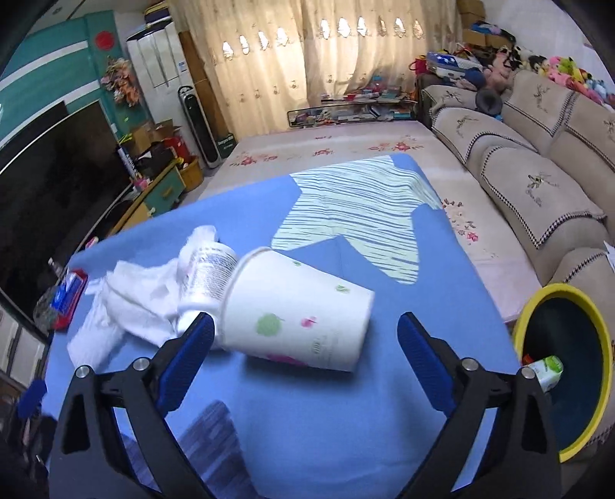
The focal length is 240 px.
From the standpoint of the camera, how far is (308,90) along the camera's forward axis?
2170 millimetres

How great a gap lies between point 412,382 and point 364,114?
2.342m

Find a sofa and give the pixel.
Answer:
[538,180]

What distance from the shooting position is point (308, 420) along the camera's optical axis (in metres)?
0.128

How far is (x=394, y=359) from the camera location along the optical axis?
0.477ft

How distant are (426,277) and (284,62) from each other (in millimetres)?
2705

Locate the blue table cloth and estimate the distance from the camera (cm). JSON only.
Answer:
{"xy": [308, 415], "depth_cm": 13.0}

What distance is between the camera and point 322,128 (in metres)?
2.008

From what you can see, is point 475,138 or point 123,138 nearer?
point 475,138

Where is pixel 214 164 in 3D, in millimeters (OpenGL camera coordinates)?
(-936, 895, -2180)

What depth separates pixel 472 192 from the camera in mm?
1021

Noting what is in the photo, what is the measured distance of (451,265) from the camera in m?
0.184

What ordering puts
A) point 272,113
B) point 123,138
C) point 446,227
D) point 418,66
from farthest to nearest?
point 272,113 → point 418,66 → point 123,138 → point 446,227

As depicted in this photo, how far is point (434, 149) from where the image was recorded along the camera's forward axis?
1399 millimetres

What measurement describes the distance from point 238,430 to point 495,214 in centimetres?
127.9

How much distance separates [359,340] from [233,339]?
7.6 centimetres

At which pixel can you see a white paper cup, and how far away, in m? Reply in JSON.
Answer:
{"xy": [300, 319], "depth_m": 0.127}

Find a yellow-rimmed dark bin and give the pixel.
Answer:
(569,361)

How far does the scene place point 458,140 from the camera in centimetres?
115.2

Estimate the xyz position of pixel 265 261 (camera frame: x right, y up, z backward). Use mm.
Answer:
(-26, -7, -151)

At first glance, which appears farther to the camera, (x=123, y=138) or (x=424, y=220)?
(x=123, y=138)
